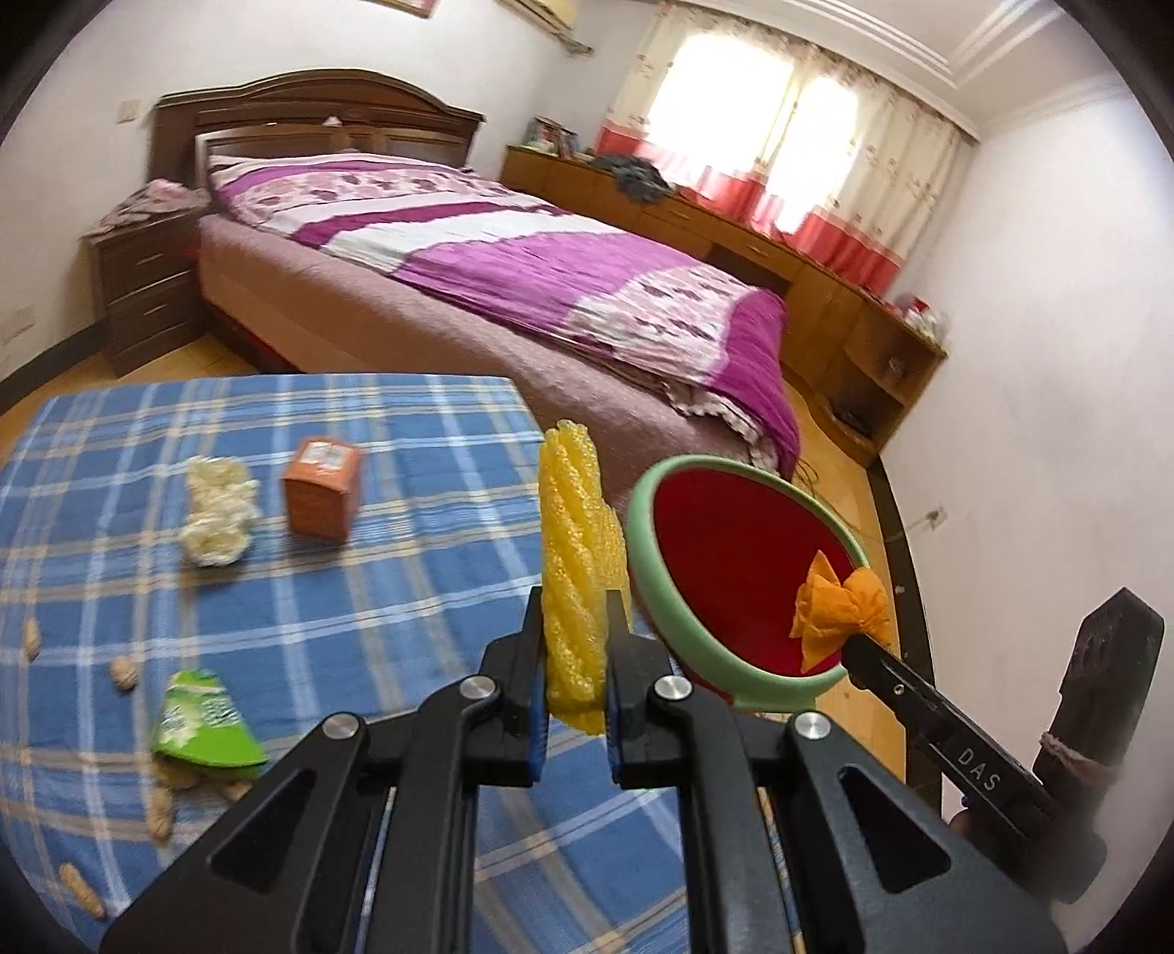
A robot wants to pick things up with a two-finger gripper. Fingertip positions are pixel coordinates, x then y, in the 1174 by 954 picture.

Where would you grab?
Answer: [[277, 483], [381, 504]]

